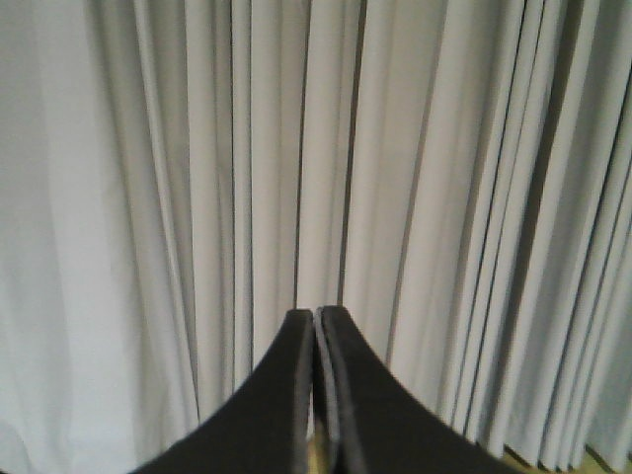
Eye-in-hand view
Question: Checking: how far is the spot at pixel (577, 259) from my camera right now?
A. 113.8 centimeters
B. 322.7 centimeters
C. 191.6 centimeters
Answer: A. 113.8 centimeters

Question: Can you tell how far the spot at pixel (494, 303) is from the camera?
A. 210.9 centimeters
B. 117.0 centimeters
C. 64.9 centimeters
D. 36.0 centimeters
Answer: B. 117.0 centimeters

Question: please estimate depth for the spot at pixel (128, 274)
A. 105.4 centimeters
B. 56.2 centimeters
Answer: A. 105.4 centimeters

Question: How far is the spot at pixel (534, 56) away from the spot at pixel (577, 259)?
A. 96.6 centimeters
B. 67.8 centimeters
C. 47.7 centimeters
Answer: C. 47.7 centimeters

Question: dist the spot at pixel (78, 268) to the spot at pixel (199, 261)?
A. 9.6 centimeters
B. 15.6 centimeters
C. 25.3 centimeters
D. 40.9 centimeters
Answer: C. 25.3 centimeters

Question: Give me the range from the camera to the spot at pixel (280, 288).
A. 71.2 centimeters
B. 120.3 centimeters
Answer: B. 120.3 centimeters

